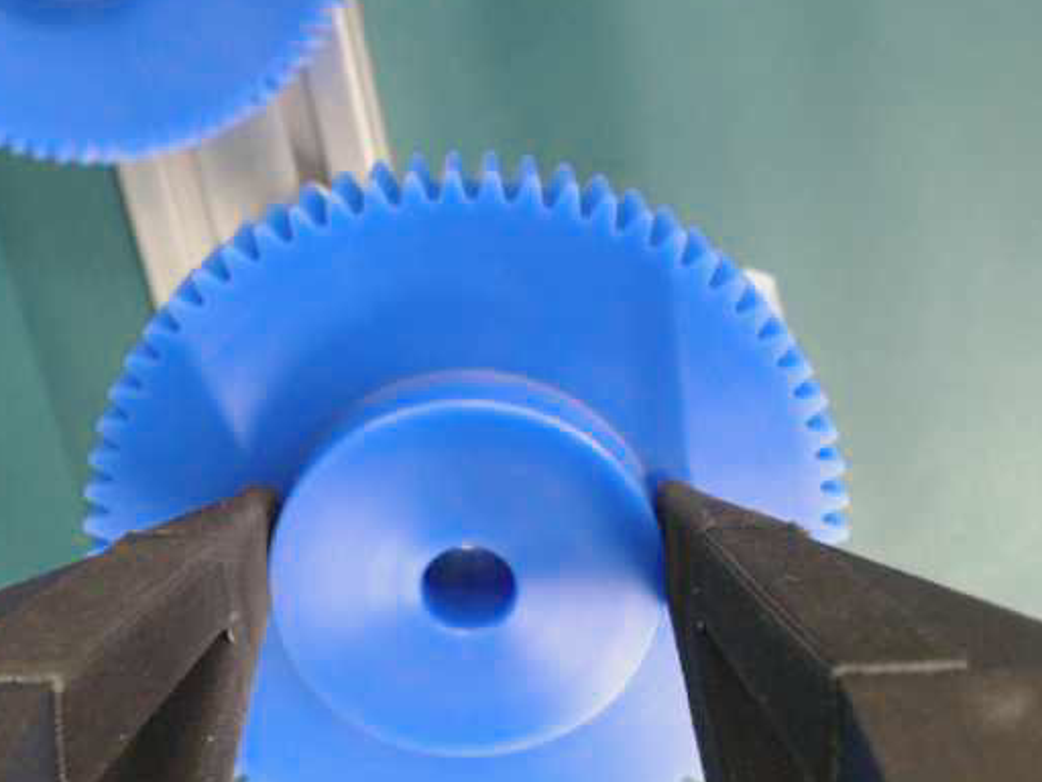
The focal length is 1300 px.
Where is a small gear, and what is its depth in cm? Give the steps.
Location: (467, 367)
Edges: (271, 626), (780, 319)
Apparent size = sqrt((780 - 271)**2 + (626 - 319)**2) = 594 px
True size ~ 7.3 cm
Distance from the camera = focal length * true size / apparent size = 1300 * 7.3 / 594 = 16.0 cm
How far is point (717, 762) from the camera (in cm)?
13.3
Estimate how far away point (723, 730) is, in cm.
13.3
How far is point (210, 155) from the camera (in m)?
0.318
